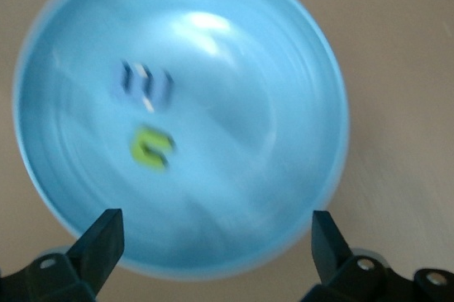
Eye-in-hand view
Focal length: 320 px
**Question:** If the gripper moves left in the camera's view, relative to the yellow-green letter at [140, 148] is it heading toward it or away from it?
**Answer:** Toward it.

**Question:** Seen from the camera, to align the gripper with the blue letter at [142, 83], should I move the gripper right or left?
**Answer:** Left.

